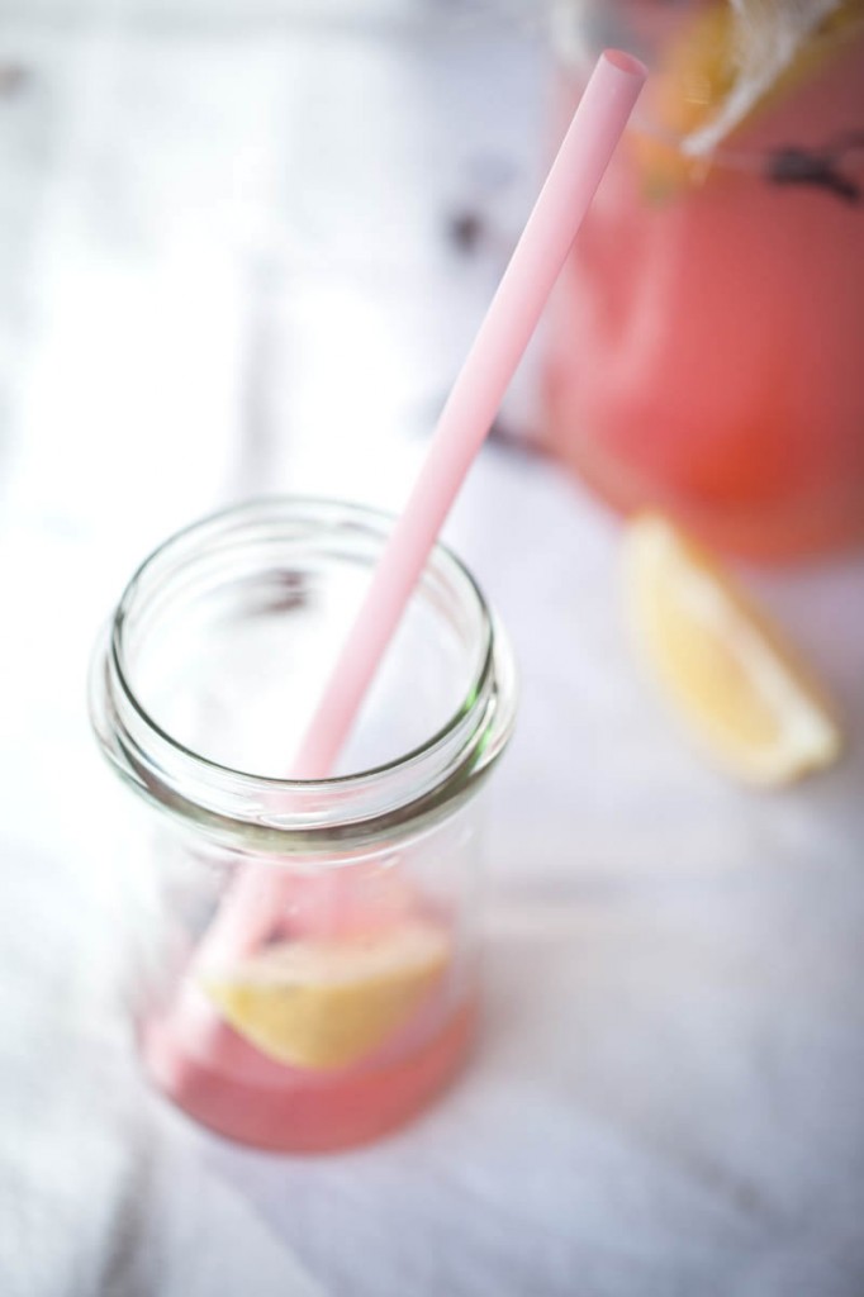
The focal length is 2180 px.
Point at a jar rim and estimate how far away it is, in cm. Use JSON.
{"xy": [274, 792], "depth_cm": 33.0}
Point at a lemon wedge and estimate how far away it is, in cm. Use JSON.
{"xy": [722, 660], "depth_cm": 44.1}
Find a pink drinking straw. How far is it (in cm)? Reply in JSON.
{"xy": [451, 451], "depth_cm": 32.4}
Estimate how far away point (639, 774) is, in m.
0.433
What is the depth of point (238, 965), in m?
0.361
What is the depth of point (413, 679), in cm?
40.6
